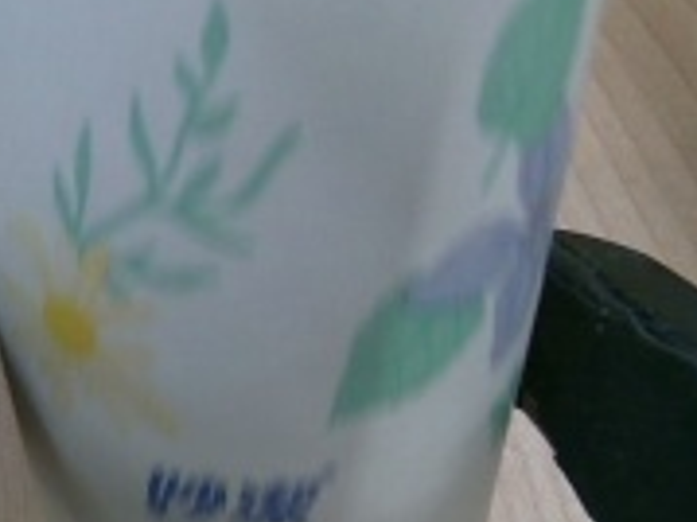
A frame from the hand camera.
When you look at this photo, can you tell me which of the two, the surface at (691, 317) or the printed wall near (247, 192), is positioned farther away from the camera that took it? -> The surface at (691, 317).
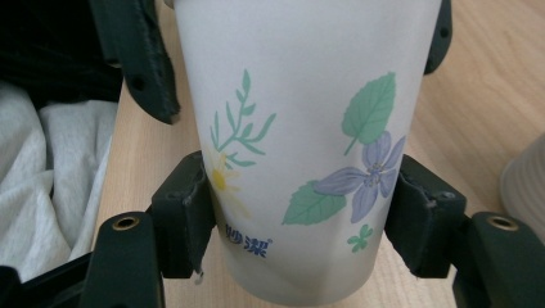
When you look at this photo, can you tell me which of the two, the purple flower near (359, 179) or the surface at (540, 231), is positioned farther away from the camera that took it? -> The surface at (540, 231).
